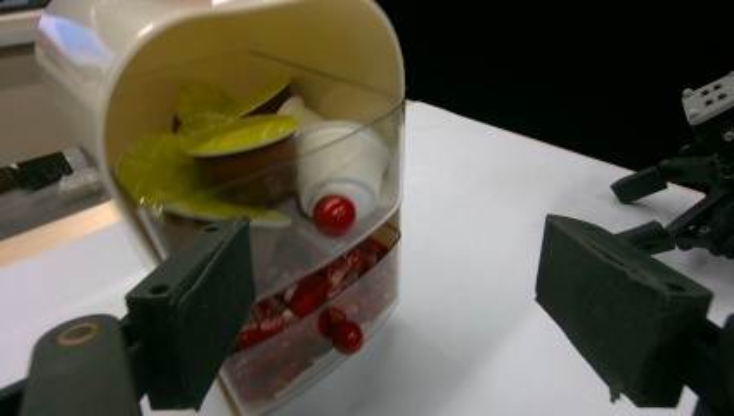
* **lens-to-red knob at (334, 214) distance (meters):** 0.14
